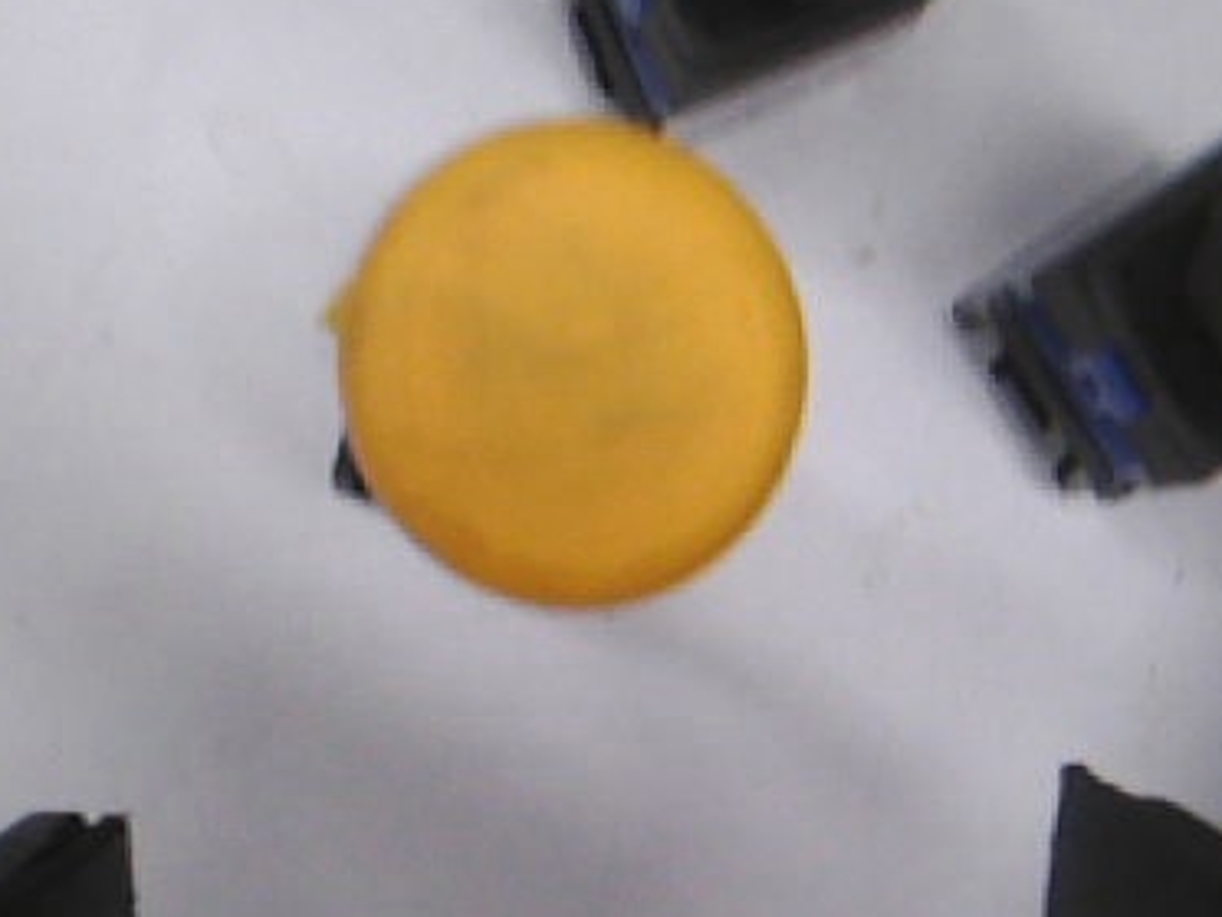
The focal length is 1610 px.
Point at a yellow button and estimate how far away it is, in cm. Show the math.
Position in the image: (569, 317)
Edges: (407, 197), (741, 531)
Size in pixels = √((741 - 407)² + (531 - 197)²) = 472 px
True size ≈ 3.8 cm
Distance = focal length × true size / size in pixels = 1610 × 3.8 / 472 = 13.0 cm
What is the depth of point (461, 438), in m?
0.127
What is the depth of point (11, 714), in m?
0.195
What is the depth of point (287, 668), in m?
0.201
